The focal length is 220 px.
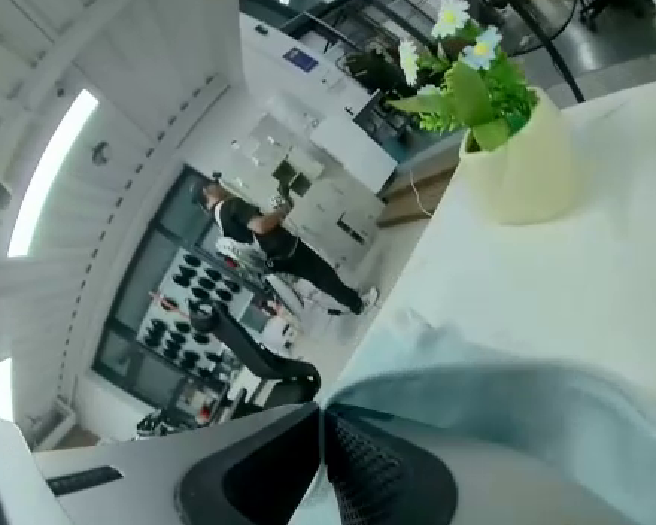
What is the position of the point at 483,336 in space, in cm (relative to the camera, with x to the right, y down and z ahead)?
(12.1, 5.4, 14.8)

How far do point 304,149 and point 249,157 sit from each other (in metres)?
0.604

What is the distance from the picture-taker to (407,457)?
0.176 ft

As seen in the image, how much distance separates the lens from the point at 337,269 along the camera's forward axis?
101.51 inches

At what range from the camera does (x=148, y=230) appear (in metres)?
2.692

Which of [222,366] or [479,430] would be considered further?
[222,366]

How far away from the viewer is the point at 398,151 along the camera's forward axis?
262.8cm

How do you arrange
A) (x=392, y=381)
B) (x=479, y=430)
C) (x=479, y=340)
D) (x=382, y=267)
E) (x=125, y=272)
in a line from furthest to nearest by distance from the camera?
1. (x=125, y=272)
2. (x=382, y=267)
3. (x=392, y=381)
4. (x=479, y=340)
5. (x=479, y=430)

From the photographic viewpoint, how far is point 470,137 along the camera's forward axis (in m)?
0.192

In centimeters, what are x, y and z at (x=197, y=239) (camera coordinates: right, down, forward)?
(-179.8, -35.8, 287.7)

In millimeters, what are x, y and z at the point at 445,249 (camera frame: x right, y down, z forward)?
(140, -18, 255)

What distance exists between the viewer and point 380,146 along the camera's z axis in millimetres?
2615

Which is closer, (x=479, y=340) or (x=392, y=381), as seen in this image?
(x=479, y=340)

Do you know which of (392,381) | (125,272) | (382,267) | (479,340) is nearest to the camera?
(479,340)

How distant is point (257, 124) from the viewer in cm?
232.7

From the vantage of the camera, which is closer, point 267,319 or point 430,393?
point 430,393

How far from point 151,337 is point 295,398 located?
3.091 m

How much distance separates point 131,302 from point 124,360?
977mm

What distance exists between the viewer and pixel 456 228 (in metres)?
0.257

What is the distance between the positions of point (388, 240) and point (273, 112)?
6.633 ft

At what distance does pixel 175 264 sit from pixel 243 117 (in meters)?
2.186

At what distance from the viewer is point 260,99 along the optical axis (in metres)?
2.643

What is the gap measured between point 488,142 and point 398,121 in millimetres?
3679
